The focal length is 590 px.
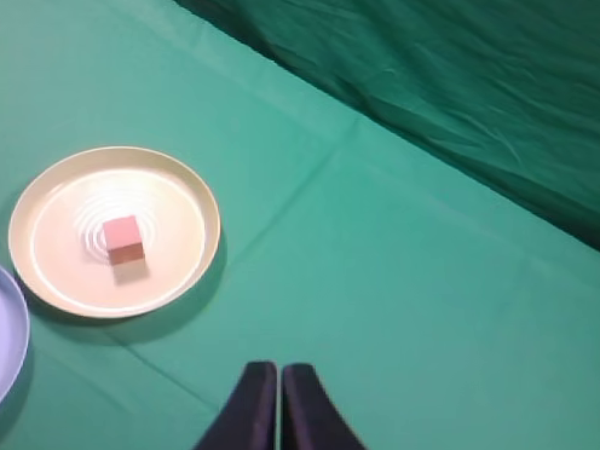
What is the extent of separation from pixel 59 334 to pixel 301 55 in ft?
1.39

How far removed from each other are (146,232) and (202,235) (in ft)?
0.17

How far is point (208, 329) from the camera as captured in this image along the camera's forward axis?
527 millimetres

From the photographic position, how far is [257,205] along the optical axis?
0.61m

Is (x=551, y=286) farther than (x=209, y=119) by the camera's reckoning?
No

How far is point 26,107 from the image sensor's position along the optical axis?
0.64m

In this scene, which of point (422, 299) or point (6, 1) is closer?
point (422, 299)

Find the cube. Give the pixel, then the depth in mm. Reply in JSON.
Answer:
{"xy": [125, 238], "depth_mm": 523}

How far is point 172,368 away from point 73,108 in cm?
32.4

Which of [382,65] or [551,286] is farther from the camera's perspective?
[382,65]

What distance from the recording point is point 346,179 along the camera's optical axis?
63.8cm

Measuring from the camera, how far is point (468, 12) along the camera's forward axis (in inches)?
22.57

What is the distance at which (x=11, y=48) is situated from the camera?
69.1 cm

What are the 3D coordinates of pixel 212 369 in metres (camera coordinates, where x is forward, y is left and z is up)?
(0.507, 0.075, -0.124)

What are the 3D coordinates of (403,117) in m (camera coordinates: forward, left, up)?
(0.691, -0.119, 0.124)

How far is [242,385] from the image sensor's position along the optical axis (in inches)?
4.05

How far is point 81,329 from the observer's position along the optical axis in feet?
1.68

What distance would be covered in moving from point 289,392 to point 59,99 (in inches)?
25.08
